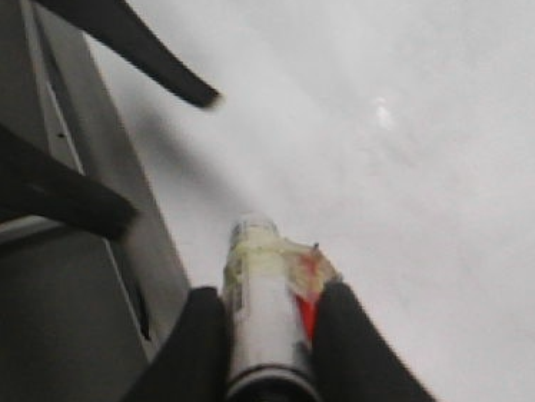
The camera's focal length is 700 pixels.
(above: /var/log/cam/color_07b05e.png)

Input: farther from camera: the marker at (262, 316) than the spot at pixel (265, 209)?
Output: no
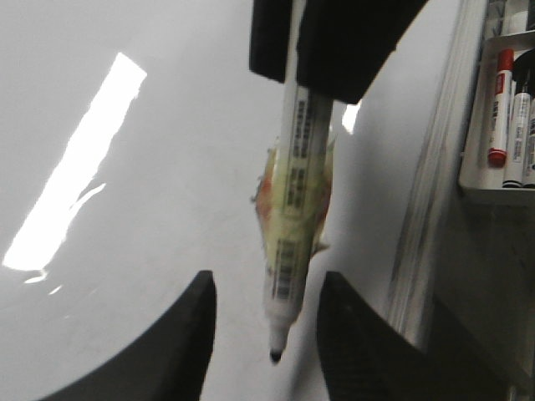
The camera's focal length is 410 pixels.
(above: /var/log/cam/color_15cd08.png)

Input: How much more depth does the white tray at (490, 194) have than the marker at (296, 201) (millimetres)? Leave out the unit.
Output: 249
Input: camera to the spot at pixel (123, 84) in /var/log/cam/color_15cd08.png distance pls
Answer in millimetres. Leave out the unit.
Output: 226
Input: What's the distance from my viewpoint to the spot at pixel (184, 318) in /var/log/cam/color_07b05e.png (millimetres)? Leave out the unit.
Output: 101
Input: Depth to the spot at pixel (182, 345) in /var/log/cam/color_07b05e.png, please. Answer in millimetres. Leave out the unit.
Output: 92
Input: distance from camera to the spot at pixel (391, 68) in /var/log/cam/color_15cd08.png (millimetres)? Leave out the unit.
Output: 256
